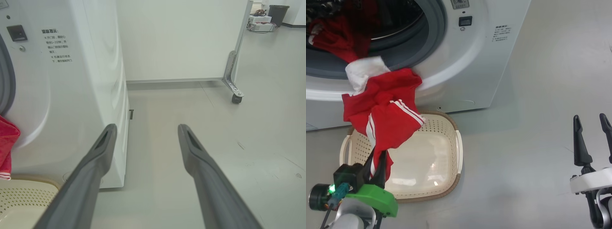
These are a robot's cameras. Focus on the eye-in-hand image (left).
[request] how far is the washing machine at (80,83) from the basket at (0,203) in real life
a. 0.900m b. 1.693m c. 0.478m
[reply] c
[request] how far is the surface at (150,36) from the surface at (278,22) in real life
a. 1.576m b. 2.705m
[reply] b
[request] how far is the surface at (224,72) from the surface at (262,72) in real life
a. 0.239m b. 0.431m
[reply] b
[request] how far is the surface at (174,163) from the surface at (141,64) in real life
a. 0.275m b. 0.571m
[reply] b
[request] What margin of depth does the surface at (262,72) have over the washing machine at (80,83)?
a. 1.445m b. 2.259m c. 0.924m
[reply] c
